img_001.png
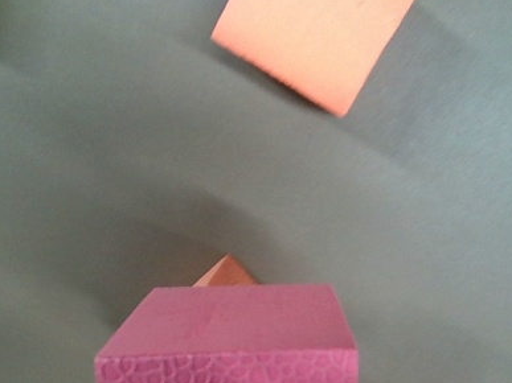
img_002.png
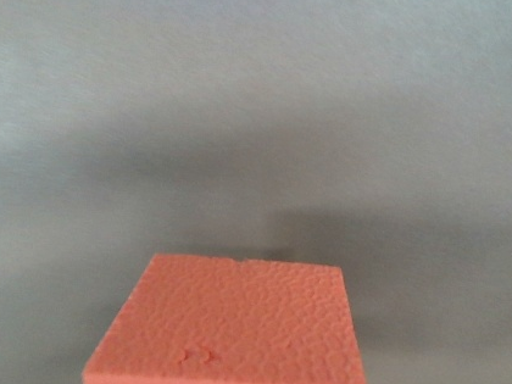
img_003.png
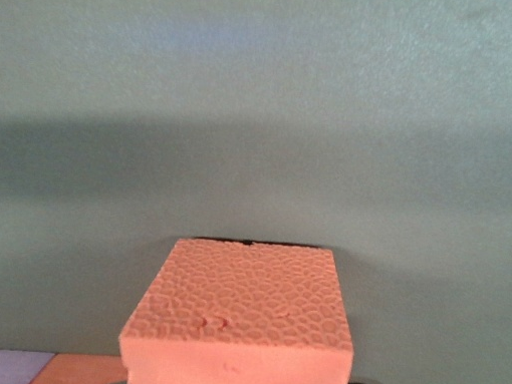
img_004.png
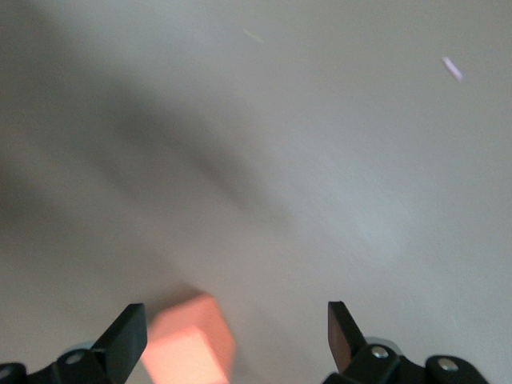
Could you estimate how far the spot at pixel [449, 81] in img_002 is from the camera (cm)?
approx. 16.9 cm
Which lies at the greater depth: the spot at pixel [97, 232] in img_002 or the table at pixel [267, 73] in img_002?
the spot at pixel [97, 232] in img_002
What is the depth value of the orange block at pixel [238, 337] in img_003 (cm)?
approx. 9.4 cm
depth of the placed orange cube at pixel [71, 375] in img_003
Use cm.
approx. 16.5 cm
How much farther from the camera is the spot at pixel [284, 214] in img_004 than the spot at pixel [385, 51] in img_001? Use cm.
6.4 cm
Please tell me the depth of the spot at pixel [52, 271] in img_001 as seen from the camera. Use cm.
approx. 28.5 cm
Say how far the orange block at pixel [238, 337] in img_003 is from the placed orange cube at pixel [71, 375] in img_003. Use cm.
approx. 11.2 cm
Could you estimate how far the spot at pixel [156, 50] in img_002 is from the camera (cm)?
approx. 18.0 cm
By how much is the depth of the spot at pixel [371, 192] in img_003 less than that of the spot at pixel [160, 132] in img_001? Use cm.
11.5 cm
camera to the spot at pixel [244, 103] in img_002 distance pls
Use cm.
approx. 18.1 cm
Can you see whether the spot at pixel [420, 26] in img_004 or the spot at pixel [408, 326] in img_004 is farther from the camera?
the spot at pixel [408, 326] in img_004
